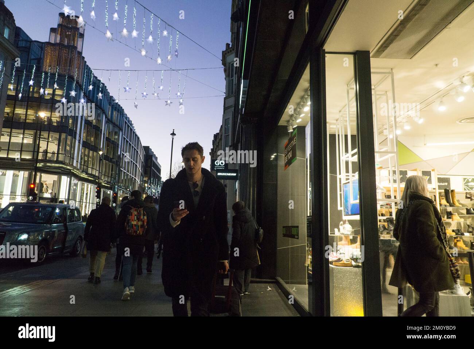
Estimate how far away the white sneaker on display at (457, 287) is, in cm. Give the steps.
Edges: (447, 292), (464, 292)
True span ≈ 21.8 cm
Span in pixels = 464 − 447 = 17 px
Focal length ≈ 310 px
Depth = focal length × true span / span in pixels = 310 × 21.8 / 17 = 397.5 cm
